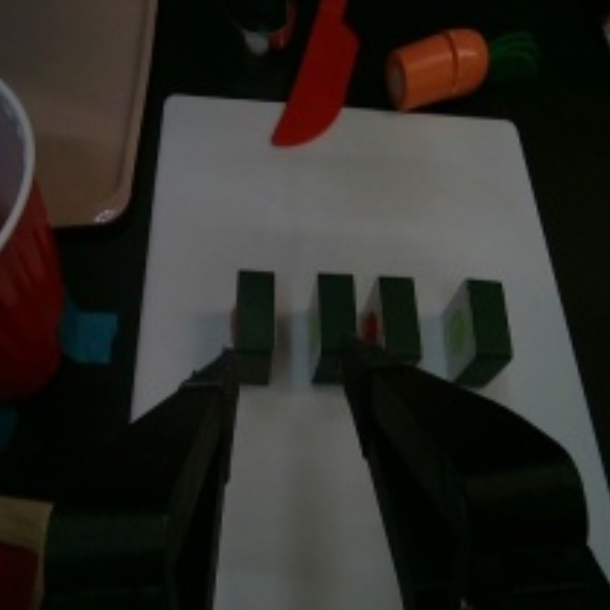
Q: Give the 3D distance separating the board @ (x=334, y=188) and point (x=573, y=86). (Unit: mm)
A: 214mm
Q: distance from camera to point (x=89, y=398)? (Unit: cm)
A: 23.1cm
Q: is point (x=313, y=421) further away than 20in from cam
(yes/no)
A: no
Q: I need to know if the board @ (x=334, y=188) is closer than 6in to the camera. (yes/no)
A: no
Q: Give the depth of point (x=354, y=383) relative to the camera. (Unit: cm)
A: 13.6cm
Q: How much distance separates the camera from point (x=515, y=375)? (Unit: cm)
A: 26.6cm
